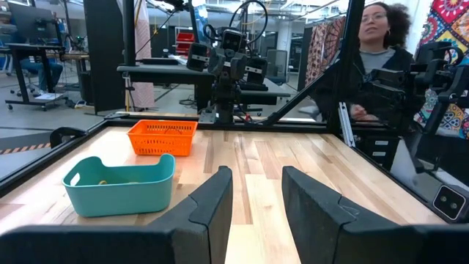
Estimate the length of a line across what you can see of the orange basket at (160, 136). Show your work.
Actual span ≈ 14.0 cm
Edge pixels: (129, 136), (192, 138)
Span in the image = √((192 − 129)² + (138 − 136)²) = 63 px
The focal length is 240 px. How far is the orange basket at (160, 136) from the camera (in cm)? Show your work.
Distance = focal length × actual span ÷ span in the image = 240 × 14.0 ÷ 63 = 53.3 cm
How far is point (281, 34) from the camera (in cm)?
469.7
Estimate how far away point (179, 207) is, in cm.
6.7
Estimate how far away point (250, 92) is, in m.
1.102
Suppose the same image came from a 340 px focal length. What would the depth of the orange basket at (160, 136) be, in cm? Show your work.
Distance = focal length × actual span ÷ span in the image = 340 × 14.0 ÷ 63 = 75.6 cm
